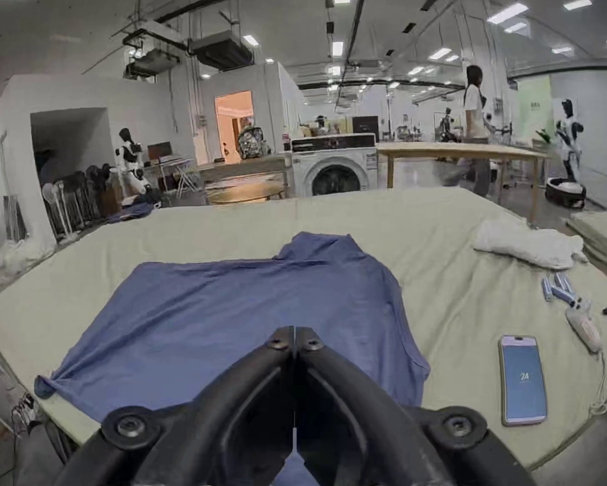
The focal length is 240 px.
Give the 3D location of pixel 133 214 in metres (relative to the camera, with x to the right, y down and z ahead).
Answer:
(-0.941, -0.146, 1.086)

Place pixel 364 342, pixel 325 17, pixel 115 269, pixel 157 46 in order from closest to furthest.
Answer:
pixel 364 342
pixel 115 269
pixel 157 46
pixel 325 17

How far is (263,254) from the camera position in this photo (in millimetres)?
636

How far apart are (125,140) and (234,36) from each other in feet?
11.502

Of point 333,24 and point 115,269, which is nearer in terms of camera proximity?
point 115,269

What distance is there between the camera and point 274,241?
701 millimetres

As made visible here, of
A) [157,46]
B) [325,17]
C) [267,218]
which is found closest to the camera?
[267,218]

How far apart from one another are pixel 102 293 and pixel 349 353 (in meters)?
0.632

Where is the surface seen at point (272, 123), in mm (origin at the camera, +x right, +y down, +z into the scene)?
(-842, -3277, 5909)

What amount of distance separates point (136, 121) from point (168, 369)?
627.4 cm

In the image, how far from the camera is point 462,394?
0.226 m

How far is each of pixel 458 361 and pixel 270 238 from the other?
589 mm

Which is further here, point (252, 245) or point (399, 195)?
point (399, 195)

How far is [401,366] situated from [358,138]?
149.7cm

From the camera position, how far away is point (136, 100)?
13.450ft

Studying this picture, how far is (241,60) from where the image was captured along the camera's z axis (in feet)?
15.798

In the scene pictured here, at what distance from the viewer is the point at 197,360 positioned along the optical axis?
0.332m

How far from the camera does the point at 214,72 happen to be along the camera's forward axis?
5.397 meters

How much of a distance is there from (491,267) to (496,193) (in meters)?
3.491

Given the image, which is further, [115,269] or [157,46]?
[157,46]

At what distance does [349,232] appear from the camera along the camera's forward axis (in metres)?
0.703

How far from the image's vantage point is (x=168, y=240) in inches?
30.84

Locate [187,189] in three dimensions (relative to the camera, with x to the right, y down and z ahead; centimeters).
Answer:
(-268.8, -121.6, 497.3)
